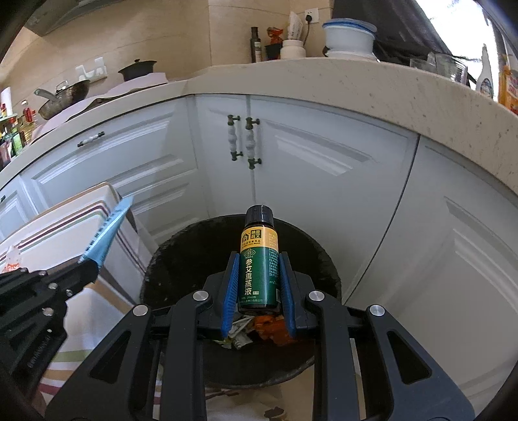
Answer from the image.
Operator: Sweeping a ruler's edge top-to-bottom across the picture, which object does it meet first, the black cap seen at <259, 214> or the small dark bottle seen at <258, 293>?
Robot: the black cap
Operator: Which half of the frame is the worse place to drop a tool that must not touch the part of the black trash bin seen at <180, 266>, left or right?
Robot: left
